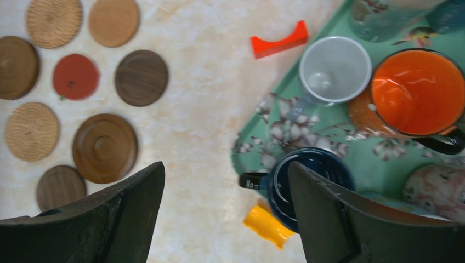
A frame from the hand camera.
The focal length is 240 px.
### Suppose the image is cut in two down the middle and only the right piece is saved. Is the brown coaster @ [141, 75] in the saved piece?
No

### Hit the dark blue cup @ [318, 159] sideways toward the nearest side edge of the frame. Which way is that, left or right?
Right

